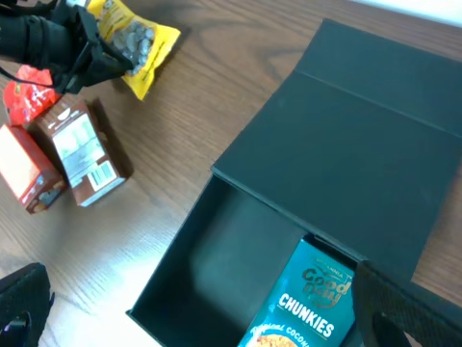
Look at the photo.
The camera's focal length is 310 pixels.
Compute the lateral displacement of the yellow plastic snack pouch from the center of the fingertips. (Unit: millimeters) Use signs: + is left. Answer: 81
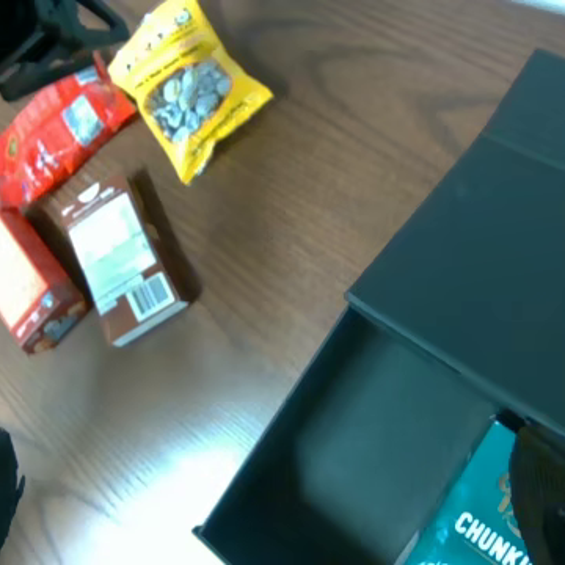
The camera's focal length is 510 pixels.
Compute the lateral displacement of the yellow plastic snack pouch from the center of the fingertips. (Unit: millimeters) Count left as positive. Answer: 57
